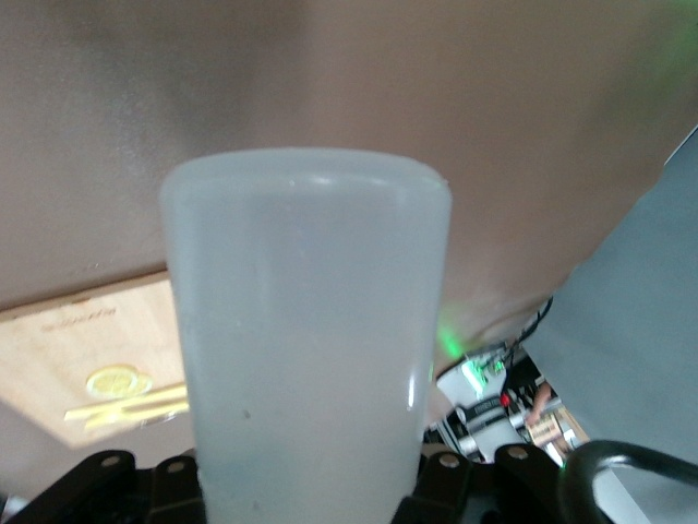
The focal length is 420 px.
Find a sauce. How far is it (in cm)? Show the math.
Pixel: (307, 340)
Edge pixels: (180, 336), (434, 336)
Apparent size = 434 − 180 = 254 px
True size ≈ 7.3 cm
Distance from the camera = focal length × true size ÷ apparent size = 420 × 7.3 ÷ 254 = 12.1 cm
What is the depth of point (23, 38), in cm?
26.0
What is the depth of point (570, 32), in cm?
43.2
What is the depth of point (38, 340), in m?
0.438
